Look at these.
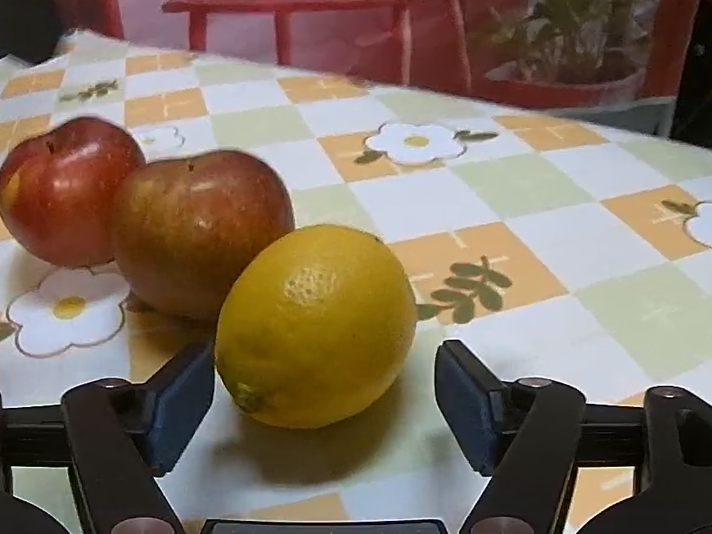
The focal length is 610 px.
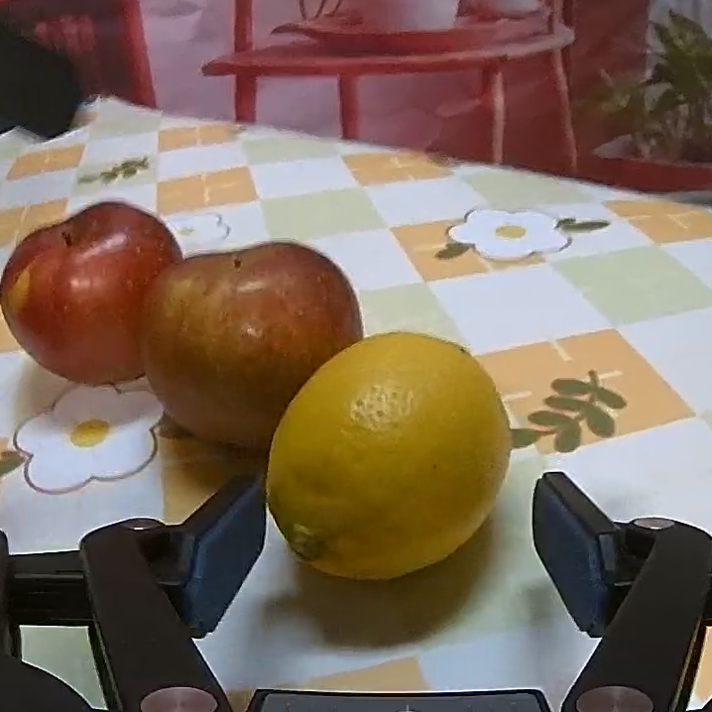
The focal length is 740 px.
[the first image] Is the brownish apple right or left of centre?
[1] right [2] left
2
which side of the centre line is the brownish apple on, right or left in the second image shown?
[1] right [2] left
2
